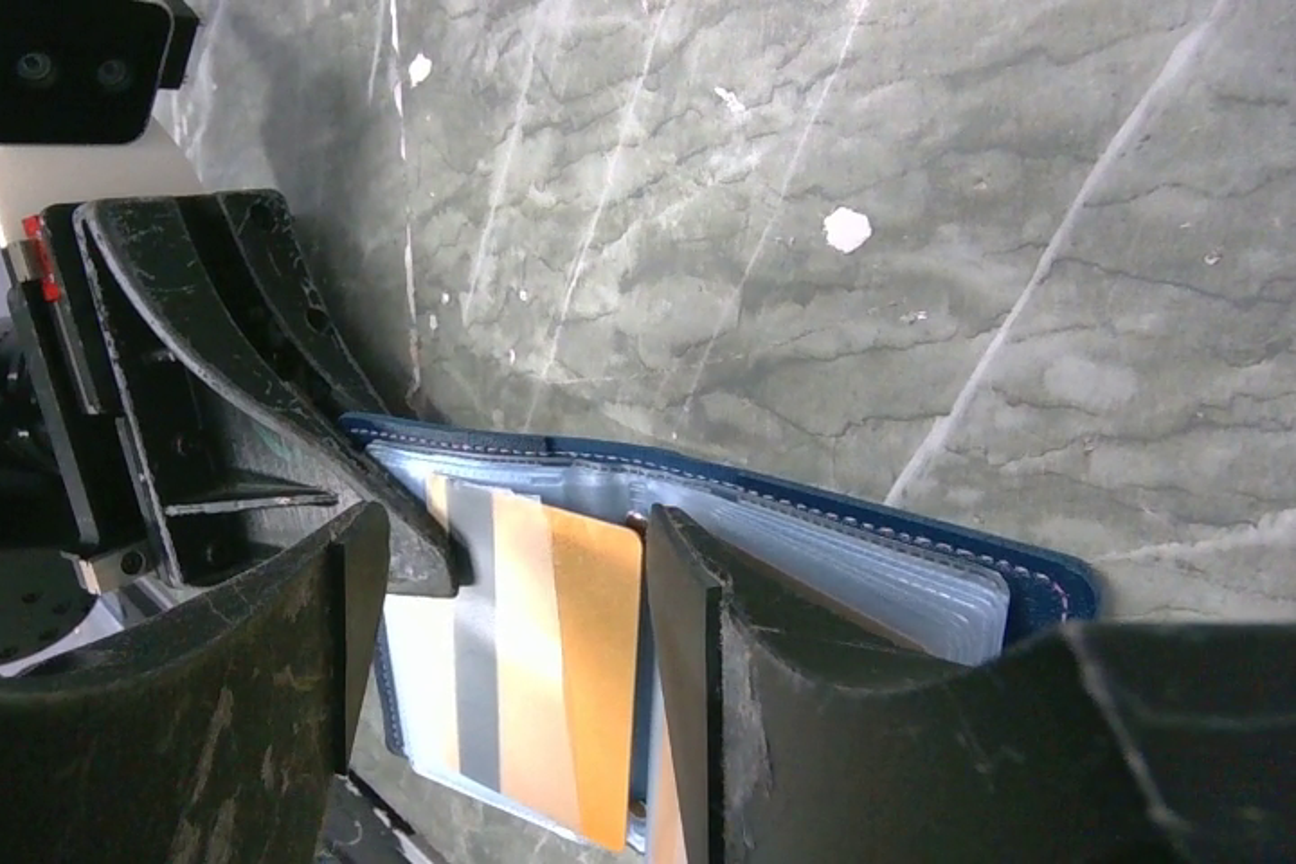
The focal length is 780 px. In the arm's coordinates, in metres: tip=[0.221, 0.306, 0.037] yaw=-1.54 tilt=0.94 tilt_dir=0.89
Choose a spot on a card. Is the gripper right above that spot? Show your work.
Card: at (508, 540)
Spot straight below the gripper: (572, 504)
Offset right in the picture ≈ -0.015 m
Offset up in the picture ≈ -0.012 m
Picture right, in the arm's axes = (cos(yaw), sin(yaw)) = (cos(-1.54), sin(-1.54)) = (0.031, -1.000)
Picture up, in the arm's axes = (-sin(yaw), cos(yaw)) = (1.000, 0.031)
Move = offset right × picture right + offset up × picture up = -0.015 × (0.031, -1.000) + (-0.012) × (1.000, 0.031) = (-0.012, 0.015) m
New position = tip + move = (0.221, 0.306) + (-0.012, 0.015) = (0.209, 0.321) m
Distance to move = √((-0.012)² + 0.015²) = 0.019 m
Lined up (within 0.02 m)? 0.019 < 0.02, so yes
